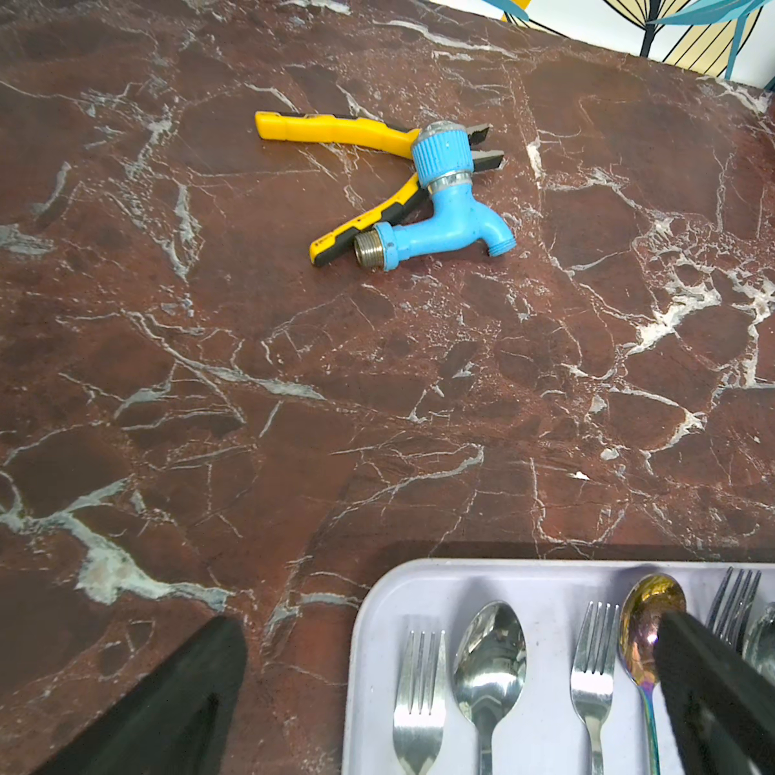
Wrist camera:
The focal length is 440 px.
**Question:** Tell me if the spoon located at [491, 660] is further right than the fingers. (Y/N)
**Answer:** Y.

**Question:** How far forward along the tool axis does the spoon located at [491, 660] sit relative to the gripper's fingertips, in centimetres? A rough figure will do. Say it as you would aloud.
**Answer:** Six centimetres.

